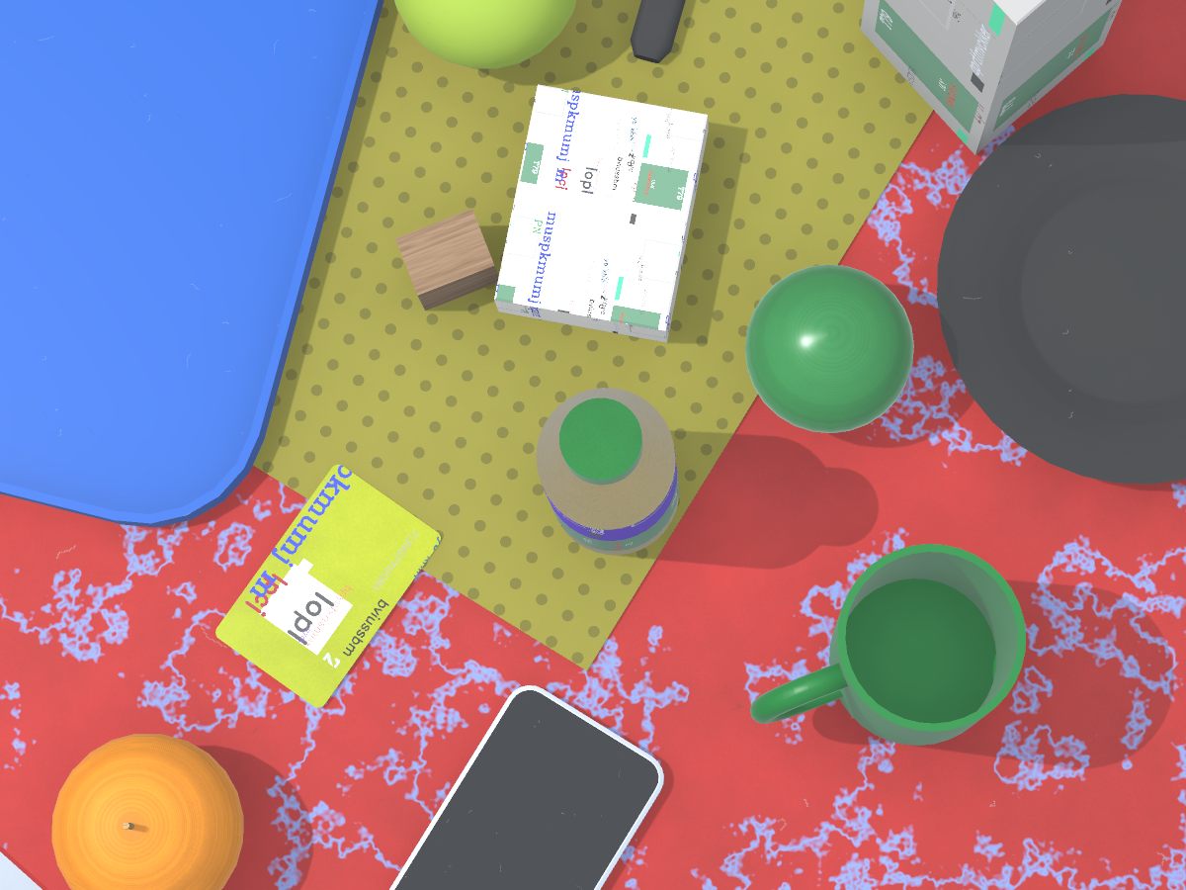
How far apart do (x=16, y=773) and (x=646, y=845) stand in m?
0.256

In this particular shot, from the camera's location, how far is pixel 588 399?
1.151m

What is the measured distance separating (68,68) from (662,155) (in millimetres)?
253

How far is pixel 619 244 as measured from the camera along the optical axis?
124.3 centimetres

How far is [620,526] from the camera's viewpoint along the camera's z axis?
1164mm

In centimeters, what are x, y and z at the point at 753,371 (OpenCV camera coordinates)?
(6.3, -2.9, 121.7)

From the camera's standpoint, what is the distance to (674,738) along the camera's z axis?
1241 mm

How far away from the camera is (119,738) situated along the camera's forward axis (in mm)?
1212

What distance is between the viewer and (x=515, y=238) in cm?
124.5

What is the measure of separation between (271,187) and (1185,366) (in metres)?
0.380

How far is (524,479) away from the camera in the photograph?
1258mm

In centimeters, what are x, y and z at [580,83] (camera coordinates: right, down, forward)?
(-0.5, -14.9, 128.2)

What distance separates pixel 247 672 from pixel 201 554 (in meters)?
0.052

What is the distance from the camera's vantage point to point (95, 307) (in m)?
1.274

